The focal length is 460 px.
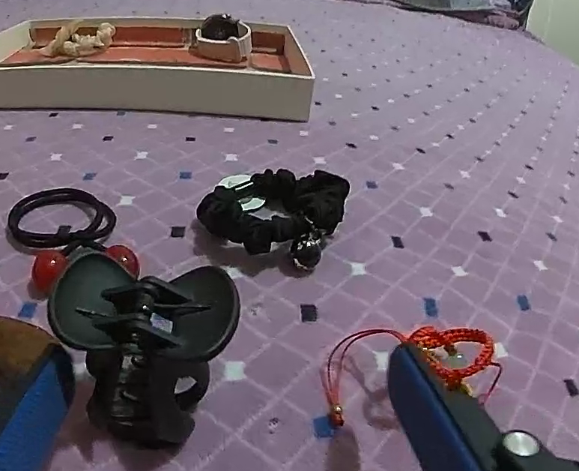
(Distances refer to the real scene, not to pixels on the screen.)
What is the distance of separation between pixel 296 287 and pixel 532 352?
0.106 m

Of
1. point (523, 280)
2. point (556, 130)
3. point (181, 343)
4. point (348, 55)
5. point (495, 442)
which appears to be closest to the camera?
point (495, 442)

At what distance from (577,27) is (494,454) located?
1778mm

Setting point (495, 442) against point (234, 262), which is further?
point (234, 262)

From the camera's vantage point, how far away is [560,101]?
582 mm

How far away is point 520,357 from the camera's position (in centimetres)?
17.0

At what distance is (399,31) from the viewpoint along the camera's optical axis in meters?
0.813

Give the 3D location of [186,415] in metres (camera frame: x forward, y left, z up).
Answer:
(0.121, 0.028, -0.050)

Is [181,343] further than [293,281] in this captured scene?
No

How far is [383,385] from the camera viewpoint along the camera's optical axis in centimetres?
15.2

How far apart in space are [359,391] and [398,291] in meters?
0.057

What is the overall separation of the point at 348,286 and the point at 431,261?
50mm

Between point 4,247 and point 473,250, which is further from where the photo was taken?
point 473,250

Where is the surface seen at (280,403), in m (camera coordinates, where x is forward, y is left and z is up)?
(0.141, 0.002, -0.053)

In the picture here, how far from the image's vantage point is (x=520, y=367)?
165 mm

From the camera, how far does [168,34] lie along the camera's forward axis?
51.2cm

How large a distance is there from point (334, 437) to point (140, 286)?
75mm

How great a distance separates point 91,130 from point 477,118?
0.362 metres

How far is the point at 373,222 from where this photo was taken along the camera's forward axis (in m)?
0.236

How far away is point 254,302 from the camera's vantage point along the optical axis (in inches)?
6.95

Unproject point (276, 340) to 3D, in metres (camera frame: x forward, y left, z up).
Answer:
(0.162, 0.004, -0.037)

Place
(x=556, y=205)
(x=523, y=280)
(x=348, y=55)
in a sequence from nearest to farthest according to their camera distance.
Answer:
(x=523, y=280) → (x=556, y=205) → (x=348, y=55)

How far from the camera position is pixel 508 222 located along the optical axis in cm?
25.9
